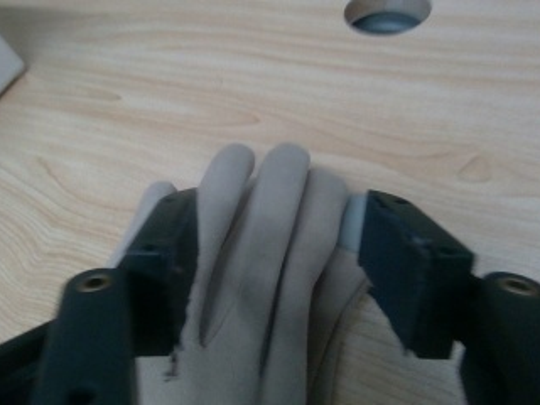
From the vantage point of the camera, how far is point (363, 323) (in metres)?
0.136

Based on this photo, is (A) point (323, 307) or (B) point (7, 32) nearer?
(A) point (323, 307)

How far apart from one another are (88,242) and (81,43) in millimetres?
181

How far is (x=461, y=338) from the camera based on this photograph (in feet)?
0.253

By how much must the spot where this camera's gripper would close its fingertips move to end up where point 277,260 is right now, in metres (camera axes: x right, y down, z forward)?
(0.002, 0.013, 0.021)

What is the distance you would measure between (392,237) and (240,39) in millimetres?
195

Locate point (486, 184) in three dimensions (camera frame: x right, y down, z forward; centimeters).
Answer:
(8.9, -0.7, 15.7)

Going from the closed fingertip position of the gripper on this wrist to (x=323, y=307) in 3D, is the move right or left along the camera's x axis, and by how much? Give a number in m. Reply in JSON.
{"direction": "right", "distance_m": 0.018}

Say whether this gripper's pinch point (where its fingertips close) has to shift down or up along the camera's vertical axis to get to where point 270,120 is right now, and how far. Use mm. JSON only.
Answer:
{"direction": "up", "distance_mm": 52}

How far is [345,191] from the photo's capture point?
162 millimetres

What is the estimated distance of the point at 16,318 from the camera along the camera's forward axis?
0.160 metres

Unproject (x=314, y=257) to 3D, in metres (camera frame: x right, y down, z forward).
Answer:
(0.016, 0.020, 0.136)

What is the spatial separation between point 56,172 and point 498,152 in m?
0.225

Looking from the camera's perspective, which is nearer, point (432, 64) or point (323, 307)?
point (323, 307)

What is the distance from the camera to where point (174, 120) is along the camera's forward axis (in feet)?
0.686

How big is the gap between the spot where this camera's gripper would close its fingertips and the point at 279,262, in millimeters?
26

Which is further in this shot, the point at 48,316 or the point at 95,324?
the point at 48,316

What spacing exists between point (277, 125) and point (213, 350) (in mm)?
120

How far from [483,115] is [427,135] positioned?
2.7cm

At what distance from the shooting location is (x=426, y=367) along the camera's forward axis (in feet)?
0.414

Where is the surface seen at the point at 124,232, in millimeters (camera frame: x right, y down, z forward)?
(-71, 14, 172)

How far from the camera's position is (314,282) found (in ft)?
0.441

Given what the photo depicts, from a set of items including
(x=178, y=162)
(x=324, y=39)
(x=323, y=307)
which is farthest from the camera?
(x=324, y=39)

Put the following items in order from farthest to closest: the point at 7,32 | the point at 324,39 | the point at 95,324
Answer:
the point at 7,32
the point at 324,39
the point at 95,324

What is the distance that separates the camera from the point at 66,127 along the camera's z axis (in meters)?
0.223

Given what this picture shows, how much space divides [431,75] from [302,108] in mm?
67

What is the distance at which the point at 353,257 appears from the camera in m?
0.140
